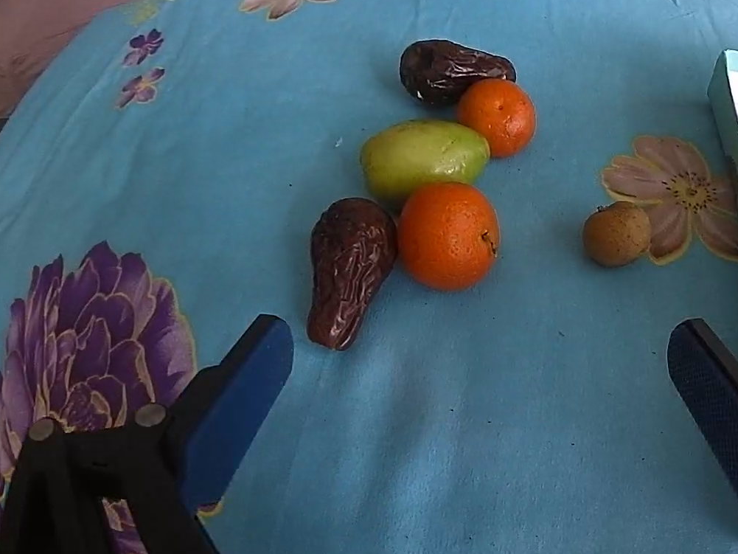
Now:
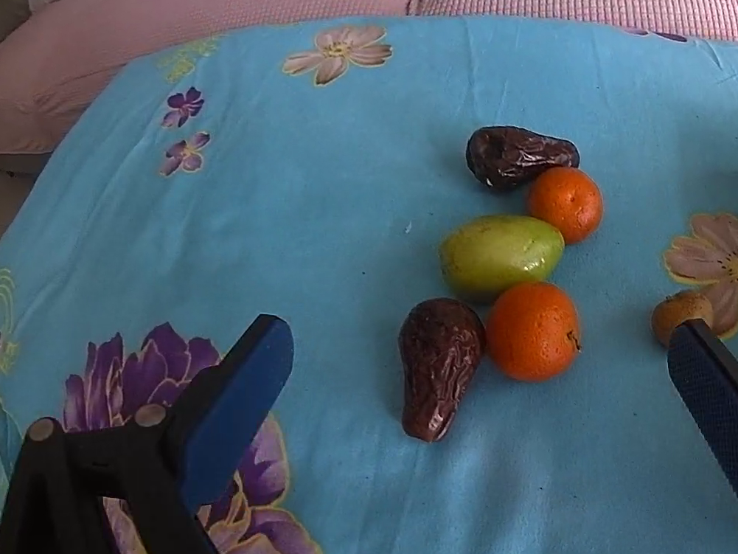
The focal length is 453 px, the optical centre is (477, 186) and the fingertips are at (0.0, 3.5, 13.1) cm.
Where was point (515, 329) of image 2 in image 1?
[422, 223]
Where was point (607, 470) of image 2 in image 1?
[527, 393]
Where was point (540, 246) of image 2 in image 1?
[461, 149]
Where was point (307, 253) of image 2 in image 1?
[239, 169]
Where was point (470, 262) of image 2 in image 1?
[385, 161]
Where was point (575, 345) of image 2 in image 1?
[491, 248]
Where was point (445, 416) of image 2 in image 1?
[349, 320]
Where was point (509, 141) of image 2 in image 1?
[439, 52]
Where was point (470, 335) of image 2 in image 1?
[378, 232]
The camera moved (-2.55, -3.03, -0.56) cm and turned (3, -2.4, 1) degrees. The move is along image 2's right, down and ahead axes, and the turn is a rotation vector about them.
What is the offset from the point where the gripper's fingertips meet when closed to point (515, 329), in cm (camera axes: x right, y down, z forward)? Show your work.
Match in image 1: (422, 223)
Lens distortion: small
With the camera's turn undone = (422, 223) rotated by (-3, 2.4, -1) degrees = (442, 248)
Disparity in y = 248 - 329 = -81 px
Pixels from centre = 248 - 186 = 62 px
Depth = (focal length · move down - pixels from centre · move ahead) / disparity = (453 · (-3.03) - 62 · (-0.56)) / (-81) = (-1372.59 - (-34.72)) / (-81) = -1337.87 / (-81) = 16.5 cm
Right of the camera ≈ 1.5 cm
Down from the camera ≈ 5.4 cm
From the fingertips = (right, down, depth) - fingertips = (1.5, 5.4, 16.5) - (0.0, 3.5, 13.1) = (1.5, 1.9, 3.4) cm
Between the fingers? no
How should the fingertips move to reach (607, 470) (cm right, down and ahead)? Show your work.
Match in image 1: (527, 393)
Lens distortion: too large to triangulate
Estimated depth ≈ 14.3 cm
Right of the camera ≈ 5.0 cm
Down from the camera ≈ 10.8 cm
From the fingertips = (right, down, depth) - fingertips = (5.0, 10.8, 14.3) - (0.0, 3.5, 13.1) = (5.0, 7.3, 1.2) cm
Between the fingers? no
